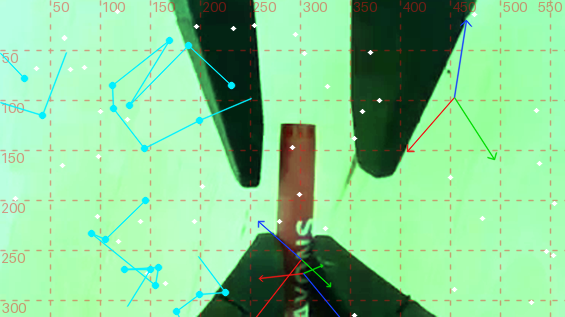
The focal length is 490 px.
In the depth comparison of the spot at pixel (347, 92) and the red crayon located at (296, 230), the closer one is the red crayon located at (296, 230).
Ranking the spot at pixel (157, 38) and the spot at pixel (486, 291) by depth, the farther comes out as the spot at pixel (157, 38).
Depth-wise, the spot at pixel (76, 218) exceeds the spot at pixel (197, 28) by 5.2 inches.
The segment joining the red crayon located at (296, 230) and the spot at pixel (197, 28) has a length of 1.7 inches.
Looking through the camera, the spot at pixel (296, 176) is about 3.9 inches away.
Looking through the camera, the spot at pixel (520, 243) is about 7.5 inches away.
